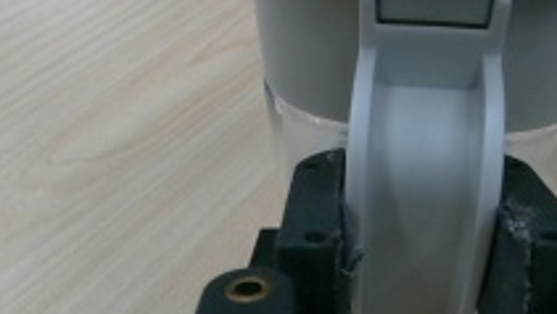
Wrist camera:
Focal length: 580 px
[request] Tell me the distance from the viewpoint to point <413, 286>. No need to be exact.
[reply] 8 cm.
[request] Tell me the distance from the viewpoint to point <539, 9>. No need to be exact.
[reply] 8 cm.
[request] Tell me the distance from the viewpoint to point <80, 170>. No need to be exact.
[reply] 21 cm.
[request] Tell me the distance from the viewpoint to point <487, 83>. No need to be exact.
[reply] 8 cm.
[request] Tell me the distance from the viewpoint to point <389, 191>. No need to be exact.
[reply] 8 cm.
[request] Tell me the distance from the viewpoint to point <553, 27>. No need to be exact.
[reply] 8 cm.
